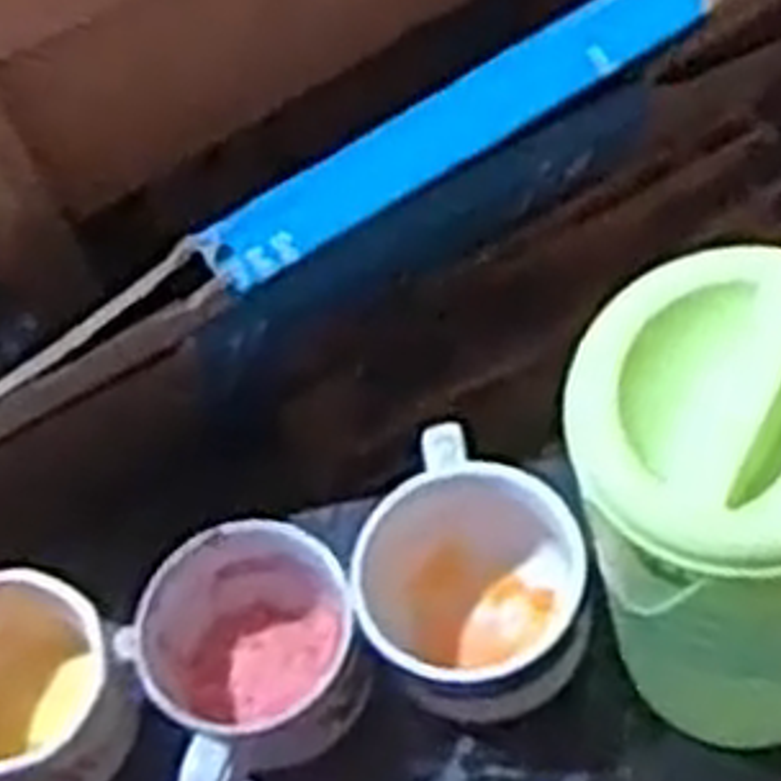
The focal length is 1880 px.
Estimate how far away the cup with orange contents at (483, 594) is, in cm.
71.7
